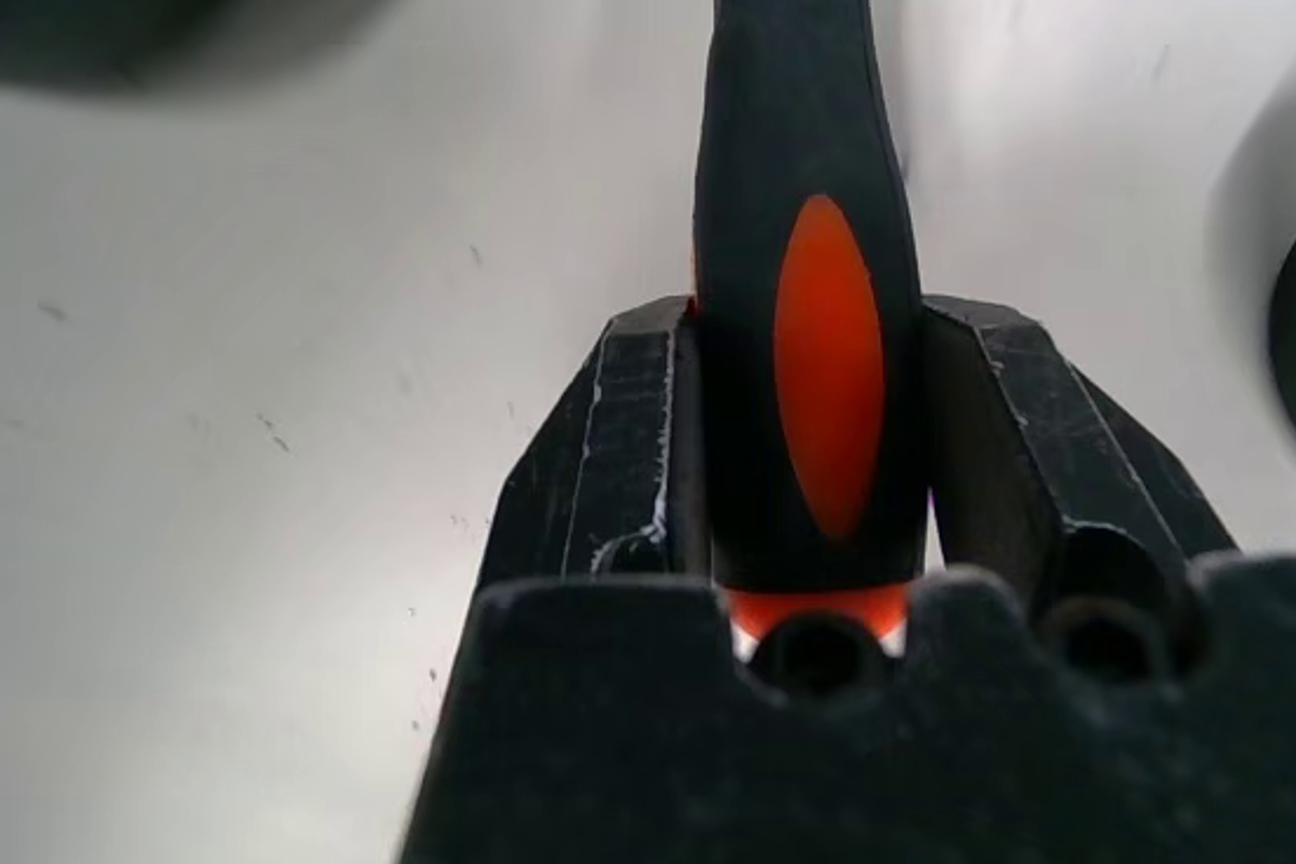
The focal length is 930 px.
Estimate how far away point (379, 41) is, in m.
0.11
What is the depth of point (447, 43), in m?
0.11
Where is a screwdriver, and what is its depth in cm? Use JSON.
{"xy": [806, 261], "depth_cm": 9.4}
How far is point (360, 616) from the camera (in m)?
0.11
